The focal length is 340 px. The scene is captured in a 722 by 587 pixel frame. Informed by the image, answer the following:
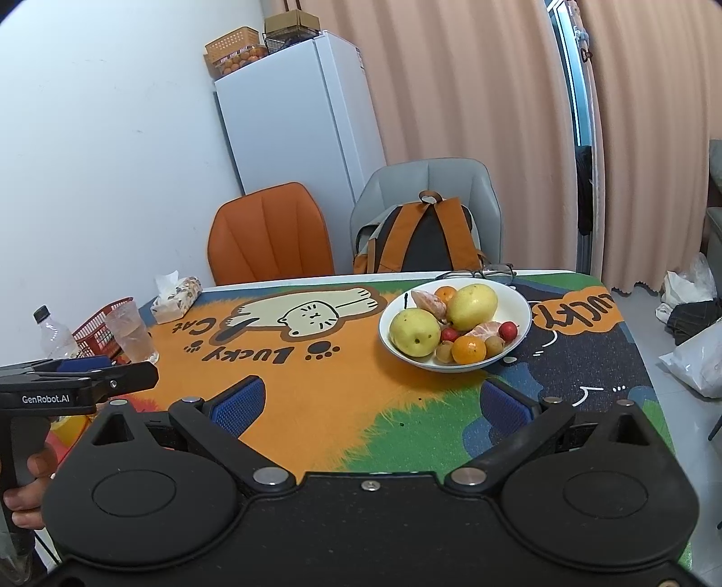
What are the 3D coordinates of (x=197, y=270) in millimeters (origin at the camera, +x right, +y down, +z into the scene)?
(-645, -104, 1137)

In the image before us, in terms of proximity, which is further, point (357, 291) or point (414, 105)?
point (414, 105)

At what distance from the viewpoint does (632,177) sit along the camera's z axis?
1185 mm

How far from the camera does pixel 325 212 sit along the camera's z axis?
1.292 meters

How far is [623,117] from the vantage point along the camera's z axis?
1058 mm

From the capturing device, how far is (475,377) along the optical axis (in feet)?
1.264

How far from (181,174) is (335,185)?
23.48 inches

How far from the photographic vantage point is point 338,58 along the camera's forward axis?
3.378ft

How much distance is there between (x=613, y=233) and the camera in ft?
4.475

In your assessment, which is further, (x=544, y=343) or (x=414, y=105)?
(x=414, y=105)

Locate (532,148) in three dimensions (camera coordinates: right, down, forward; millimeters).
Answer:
(748, -694, 1323)

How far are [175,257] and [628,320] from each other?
6.696 feet

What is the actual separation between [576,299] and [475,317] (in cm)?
19.8

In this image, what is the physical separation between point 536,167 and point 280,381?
1475mm

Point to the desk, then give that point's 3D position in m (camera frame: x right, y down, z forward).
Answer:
(361,407), at (-0.011, 0.129, 0.386)

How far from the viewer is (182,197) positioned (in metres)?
1.059

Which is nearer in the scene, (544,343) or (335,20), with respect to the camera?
(544,343)

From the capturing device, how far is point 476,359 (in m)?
0.365
